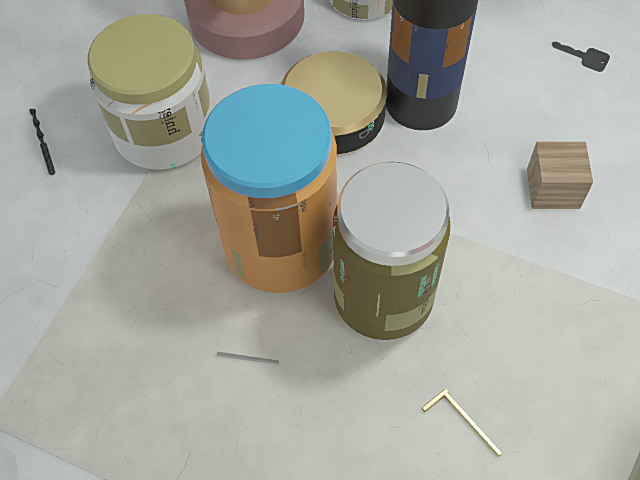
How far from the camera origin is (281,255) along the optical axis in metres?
0.533

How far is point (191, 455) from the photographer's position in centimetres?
53.2

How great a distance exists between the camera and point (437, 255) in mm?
481

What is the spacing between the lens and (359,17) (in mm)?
713

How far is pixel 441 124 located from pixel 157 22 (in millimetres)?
237

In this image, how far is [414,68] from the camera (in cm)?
59.8

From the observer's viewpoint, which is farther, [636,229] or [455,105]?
[455,105]

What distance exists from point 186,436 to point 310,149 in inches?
8.30

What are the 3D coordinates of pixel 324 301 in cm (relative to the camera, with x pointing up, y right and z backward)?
(-4.4, 0.3, -58.5)

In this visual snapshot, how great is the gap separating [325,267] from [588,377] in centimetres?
19.6

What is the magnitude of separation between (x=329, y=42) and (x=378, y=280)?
300mm

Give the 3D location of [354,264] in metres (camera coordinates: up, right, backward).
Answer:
(-0.015, 0.021, -0.482)

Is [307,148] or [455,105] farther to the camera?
[455,105]

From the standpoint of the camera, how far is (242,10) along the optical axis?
675 millimetres

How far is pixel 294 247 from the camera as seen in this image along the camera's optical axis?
528 millimetres

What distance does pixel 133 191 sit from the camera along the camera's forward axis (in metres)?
0.637

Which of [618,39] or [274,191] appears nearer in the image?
[274,191]
